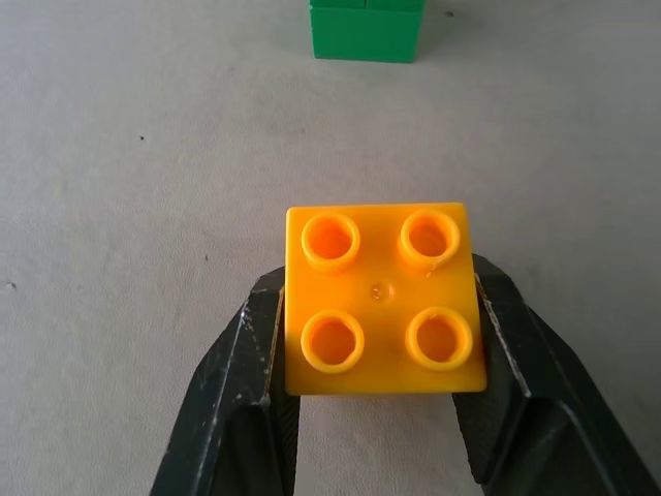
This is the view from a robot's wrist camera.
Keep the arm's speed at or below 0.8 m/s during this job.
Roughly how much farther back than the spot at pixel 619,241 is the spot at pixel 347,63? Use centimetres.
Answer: 2.6
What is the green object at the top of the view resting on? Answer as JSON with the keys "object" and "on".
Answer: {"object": "green object", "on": "grey surface"}
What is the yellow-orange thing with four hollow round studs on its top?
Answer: It is a toy building brick.
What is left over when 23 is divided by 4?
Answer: The remainder is 3.
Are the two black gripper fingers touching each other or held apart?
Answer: They are held apart.
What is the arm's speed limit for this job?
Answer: 0.8 m/s
